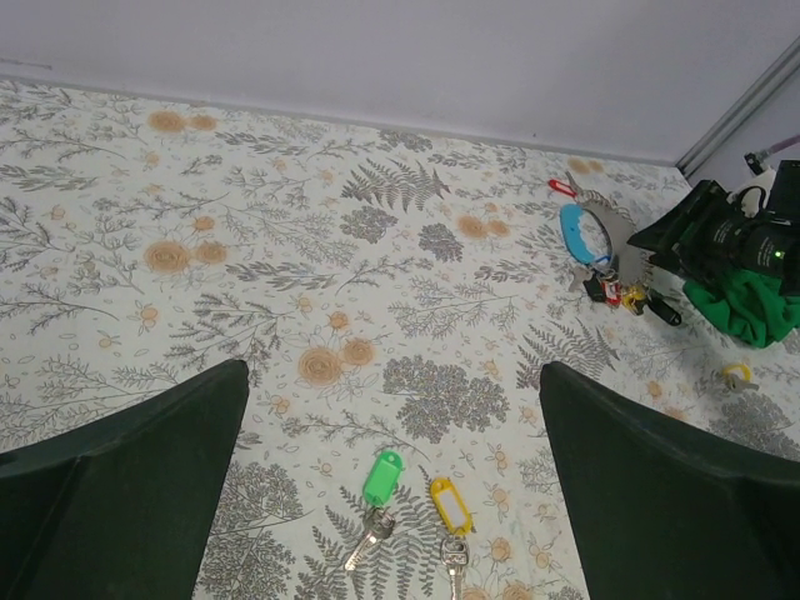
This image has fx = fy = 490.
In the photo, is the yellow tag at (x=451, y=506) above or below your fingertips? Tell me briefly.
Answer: In the photo, the yellow tag at (x=451, y=506) is below the fingertips.
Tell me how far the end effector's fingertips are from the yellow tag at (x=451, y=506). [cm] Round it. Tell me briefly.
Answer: 30 centimeters from the fingertips.
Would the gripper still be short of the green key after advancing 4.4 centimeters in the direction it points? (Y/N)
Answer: Y
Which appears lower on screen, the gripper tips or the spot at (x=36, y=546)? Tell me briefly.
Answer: The spot at (x=36, y=546) is lower in the picture.
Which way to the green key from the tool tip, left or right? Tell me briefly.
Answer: My answer: left.
